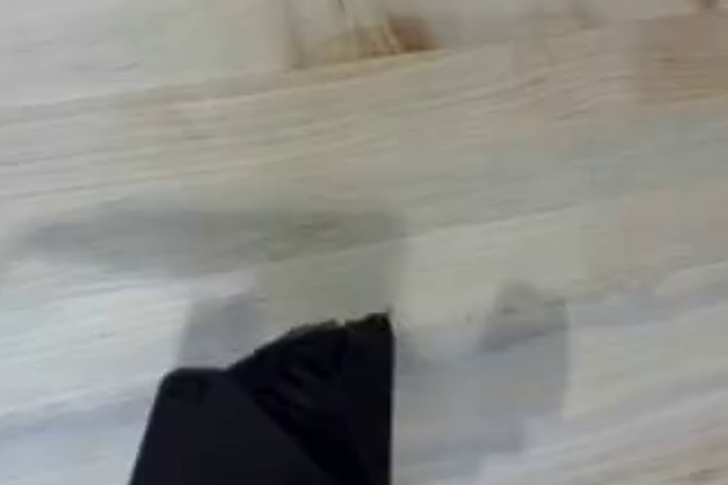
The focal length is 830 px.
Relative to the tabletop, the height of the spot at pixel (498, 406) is 0.0 centimetres.
